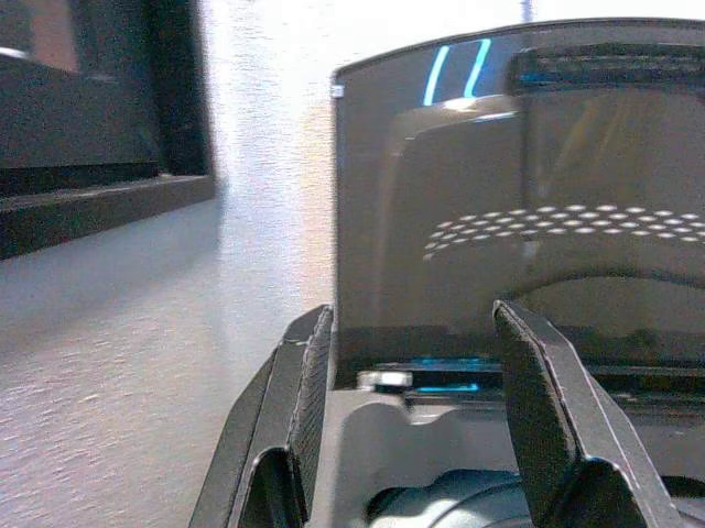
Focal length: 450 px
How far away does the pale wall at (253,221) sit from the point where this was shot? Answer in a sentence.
Its depth is about 0.517 metres.

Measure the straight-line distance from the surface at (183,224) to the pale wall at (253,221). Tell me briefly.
~0.098 metres

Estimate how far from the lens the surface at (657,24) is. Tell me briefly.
Approximately 0.328 metres.

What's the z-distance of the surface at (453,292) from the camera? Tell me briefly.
Close to 0.390 metres.

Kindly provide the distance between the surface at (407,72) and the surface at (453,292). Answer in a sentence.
It's about 0.185 metres.

